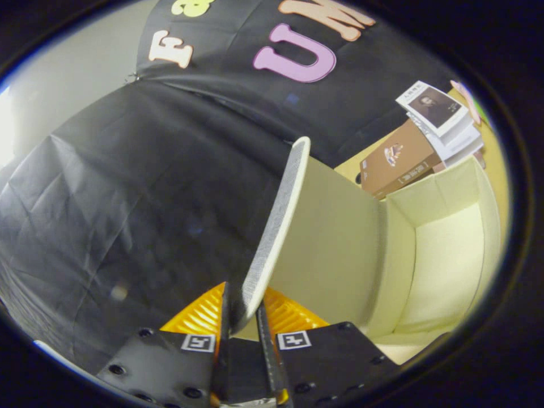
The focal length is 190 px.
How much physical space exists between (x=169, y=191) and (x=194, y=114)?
468 mm

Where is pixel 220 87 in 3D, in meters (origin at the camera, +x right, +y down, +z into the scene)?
(-0.227, -0.680, 0.735)

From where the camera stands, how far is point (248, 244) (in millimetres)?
633

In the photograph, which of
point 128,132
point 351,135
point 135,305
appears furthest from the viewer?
point 351,135

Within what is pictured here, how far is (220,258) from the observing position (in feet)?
1.883

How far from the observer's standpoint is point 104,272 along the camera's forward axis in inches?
14.57

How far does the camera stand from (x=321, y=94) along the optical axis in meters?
0.667

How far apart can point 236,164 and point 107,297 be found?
0.755 m

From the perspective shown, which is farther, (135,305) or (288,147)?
(288,147)

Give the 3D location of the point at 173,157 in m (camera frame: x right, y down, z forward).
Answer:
(-0.371, -0.214, 0.625)

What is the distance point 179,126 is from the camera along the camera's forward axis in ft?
2.213

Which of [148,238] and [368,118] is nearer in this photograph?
[148,238]

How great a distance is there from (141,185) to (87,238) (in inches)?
12.02

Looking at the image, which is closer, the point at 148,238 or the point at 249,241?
the point at 148,238

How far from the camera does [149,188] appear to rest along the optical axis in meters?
0.549

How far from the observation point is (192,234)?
0.562 m

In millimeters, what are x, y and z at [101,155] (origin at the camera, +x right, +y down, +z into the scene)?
(-671, -242, 486)

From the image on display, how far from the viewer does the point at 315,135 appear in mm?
861

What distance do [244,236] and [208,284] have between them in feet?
0.746

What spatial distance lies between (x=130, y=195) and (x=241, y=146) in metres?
0.515

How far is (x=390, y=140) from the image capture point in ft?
1.572

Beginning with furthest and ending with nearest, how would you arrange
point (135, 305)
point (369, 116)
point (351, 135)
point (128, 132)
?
point (351, 135) → point (369, 116) → point (128, 132) → point (135, 305)

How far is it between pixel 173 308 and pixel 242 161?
0.682m
